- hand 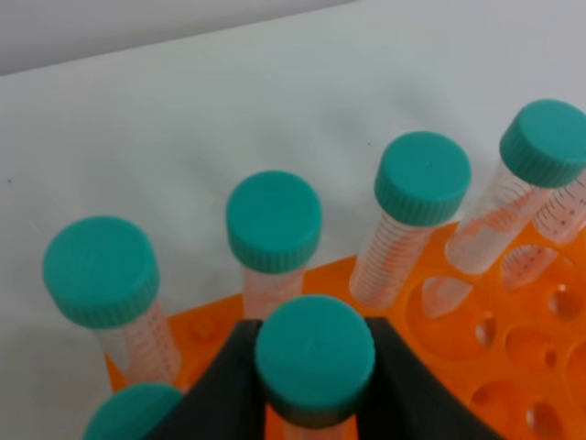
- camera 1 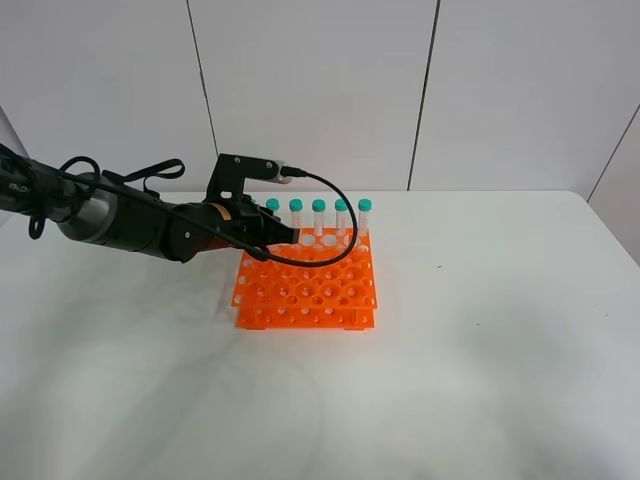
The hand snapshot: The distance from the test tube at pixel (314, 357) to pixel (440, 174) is 0.06 m.
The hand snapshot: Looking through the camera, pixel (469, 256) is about 0.18 m away.
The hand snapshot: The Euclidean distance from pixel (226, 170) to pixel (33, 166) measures 0.10 m.
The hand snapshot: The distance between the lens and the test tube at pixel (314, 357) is 0.09 m.
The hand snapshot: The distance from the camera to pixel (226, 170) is 0.28 m.
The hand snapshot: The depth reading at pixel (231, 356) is 0.09 m.
